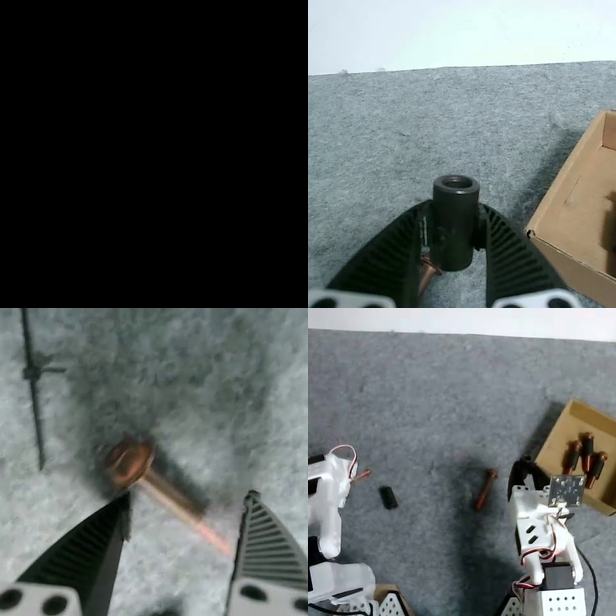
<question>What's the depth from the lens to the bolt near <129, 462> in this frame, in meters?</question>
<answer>Maybe 0.12 meters.</answer>
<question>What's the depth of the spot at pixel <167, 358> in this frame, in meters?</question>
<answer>Maybe 0.12 meters.</answer>
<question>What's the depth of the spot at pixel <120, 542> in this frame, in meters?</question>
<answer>Maybe 0.12 meters.</answer>
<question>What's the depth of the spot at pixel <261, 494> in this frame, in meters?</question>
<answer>Maybe 0.15 meters.</answer>
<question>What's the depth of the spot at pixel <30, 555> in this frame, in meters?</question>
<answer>Maybe 0.13 meters.</answer>
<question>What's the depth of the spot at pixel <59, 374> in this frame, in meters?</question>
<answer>Maybe 0.11 meters.</answer>
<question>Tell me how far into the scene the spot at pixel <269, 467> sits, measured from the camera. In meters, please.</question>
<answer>Its depth is about 0.14 meters.</answer>
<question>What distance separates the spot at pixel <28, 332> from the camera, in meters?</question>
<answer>It's roughly 0.11 meters from the lens.</answer>
